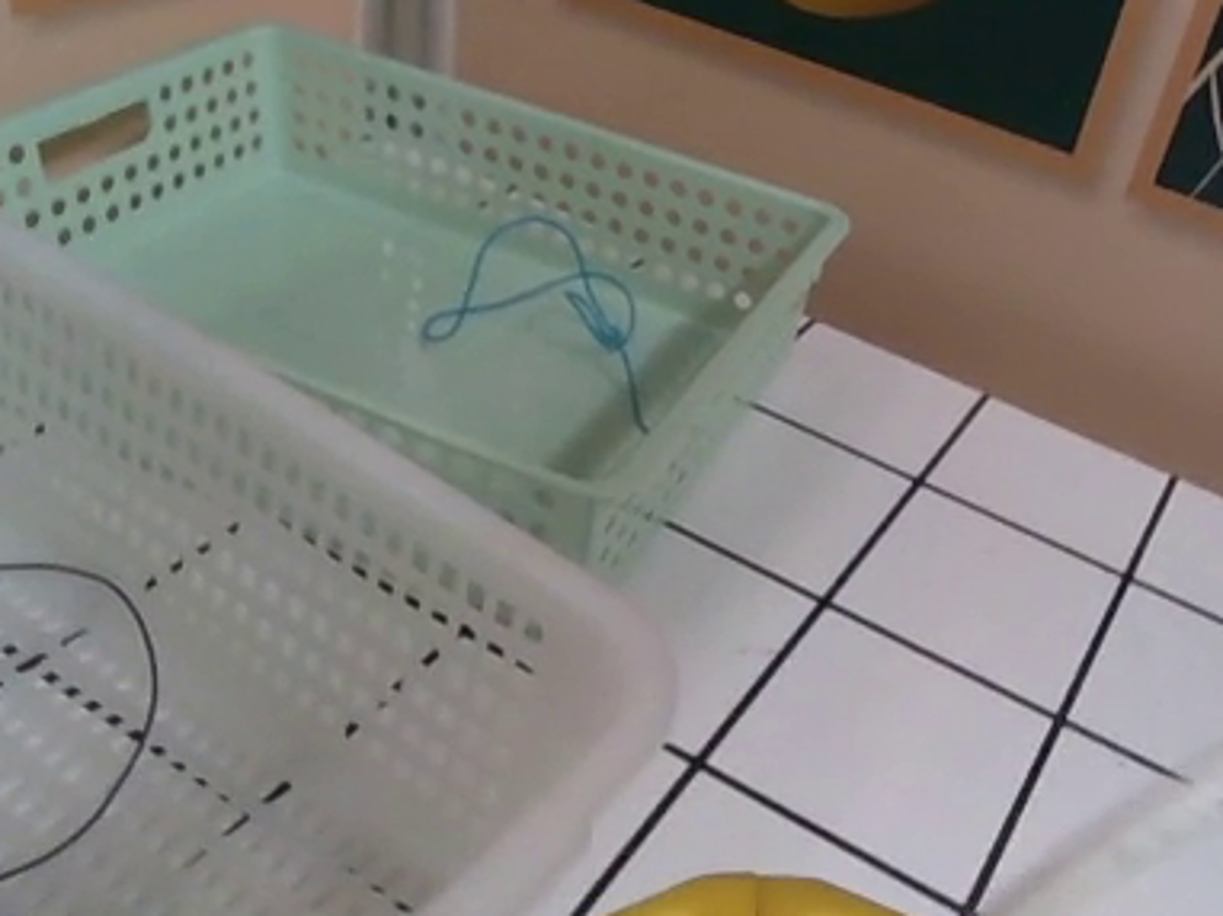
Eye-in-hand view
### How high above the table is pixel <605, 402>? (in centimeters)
Its height is 0.0 cm.

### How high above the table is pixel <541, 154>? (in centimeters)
It's 6.3 cm up.

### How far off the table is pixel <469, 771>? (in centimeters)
It's 3.2 cm up.

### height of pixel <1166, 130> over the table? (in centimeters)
It's 13.6 cm up.

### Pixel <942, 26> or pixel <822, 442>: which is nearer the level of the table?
It's pixel <822, 442>.

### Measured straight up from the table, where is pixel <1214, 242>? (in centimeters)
It's 9.3 cm up.

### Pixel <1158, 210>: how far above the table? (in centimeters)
It's 9.8 cm up.

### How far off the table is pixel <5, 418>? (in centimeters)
Its height is 4.3 cm.

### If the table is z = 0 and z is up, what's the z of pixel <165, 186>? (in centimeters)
Its height is 2.6 cm.

